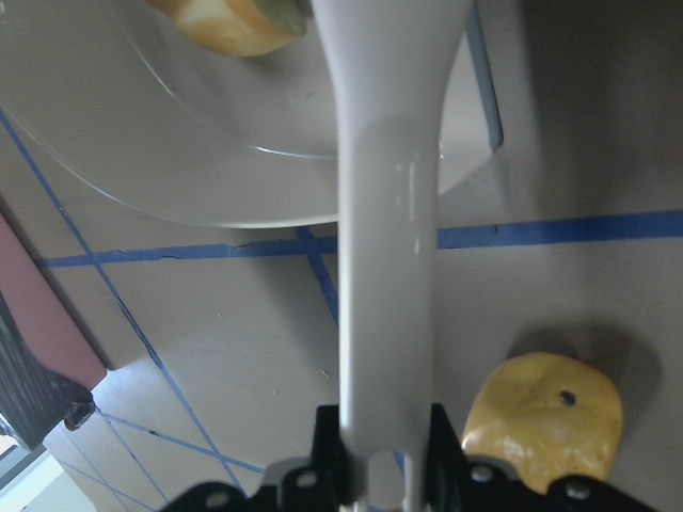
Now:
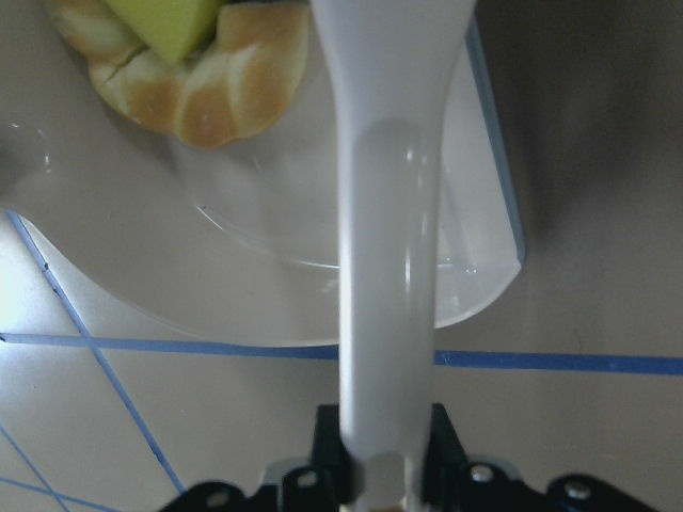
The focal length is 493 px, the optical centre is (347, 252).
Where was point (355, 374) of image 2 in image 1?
moved
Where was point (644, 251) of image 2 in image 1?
out of view
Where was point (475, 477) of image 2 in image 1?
on the gripper
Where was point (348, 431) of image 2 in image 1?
moved
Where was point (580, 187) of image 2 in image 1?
hidden
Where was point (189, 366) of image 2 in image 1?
hidden
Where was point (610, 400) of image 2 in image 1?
out of view
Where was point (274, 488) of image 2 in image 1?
on the gripper
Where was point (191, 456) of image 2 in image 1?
out of view
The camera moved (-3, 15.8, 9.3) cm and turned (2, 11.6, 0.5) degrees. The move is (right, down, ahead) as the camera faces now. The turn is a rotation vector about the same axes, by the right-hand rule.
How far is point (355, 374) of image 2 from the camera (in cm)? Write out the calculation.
Same point in image 1: it moved, so can't triangulate
Depth ≈ 12.6 cm
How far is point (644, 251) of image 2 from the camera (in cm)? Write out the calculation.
Same point in image 1: out of view, so can't triangulate
Depth ≈ 18.4 cm
